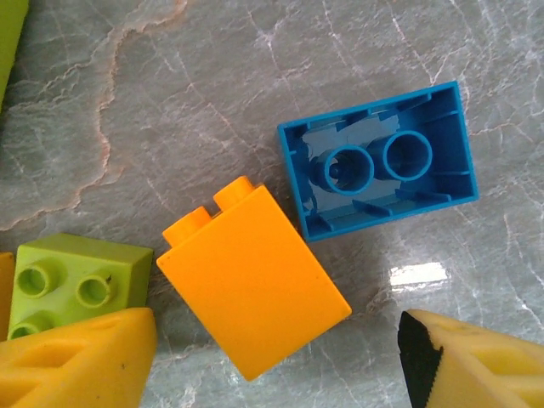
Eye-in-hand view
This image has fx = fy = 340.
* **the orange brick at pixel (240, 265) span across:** 3 cm.
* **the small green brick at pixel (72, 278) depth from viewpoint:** 9 cm.
